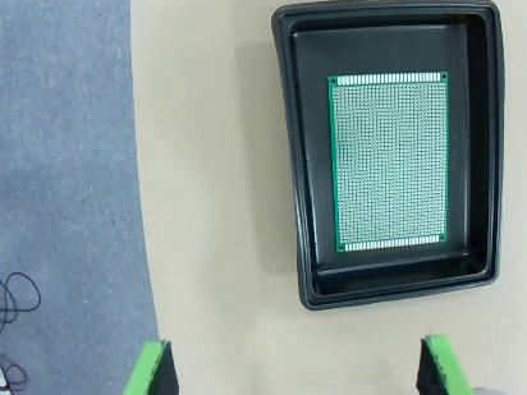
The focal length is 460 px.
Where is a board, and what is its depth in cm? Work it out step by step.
Location: (389, 161)
Endpoints: (388, 73), (393, 247)
Size in pixels = sqrt((393 - 388)**2 + (247 - 73)**2) = 174 px
Physical size ~ 11.9 cm
Depth = focal length * physical size / size in pixels = 460 * 11.9 / 174 = 31.5 cm
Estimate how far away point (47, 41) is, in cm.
105.2
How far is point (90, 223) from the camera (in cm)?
121.5
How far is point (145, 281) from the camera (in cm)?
127.7
